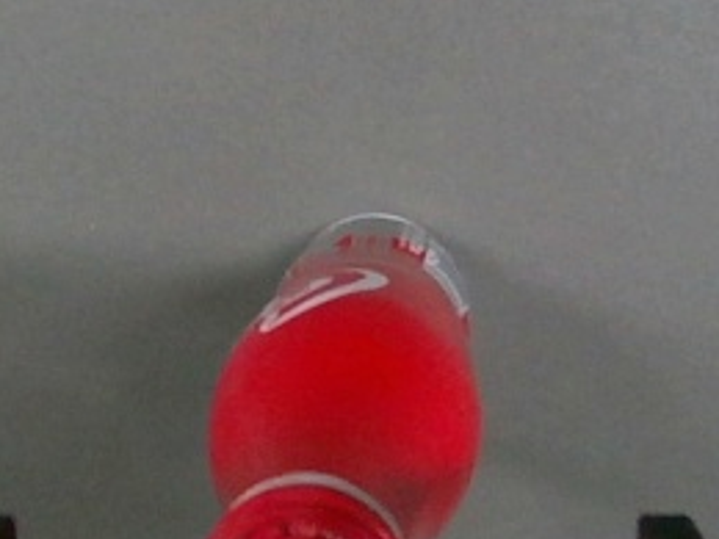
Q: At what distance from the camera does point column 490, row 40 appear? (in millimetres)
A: 294 millimetres
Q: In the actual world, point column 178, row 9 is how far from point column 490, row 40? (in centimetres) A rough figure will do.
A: 9 centimetres
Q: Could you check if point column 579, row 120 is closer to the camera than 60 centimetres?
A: Yes
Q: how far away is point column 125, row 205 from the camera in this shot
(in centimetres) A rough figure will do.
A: 31 centimetres
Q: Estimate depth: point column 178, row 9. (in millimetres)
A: 297 millimetres
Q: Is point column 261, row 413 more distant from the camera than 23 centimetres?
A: No
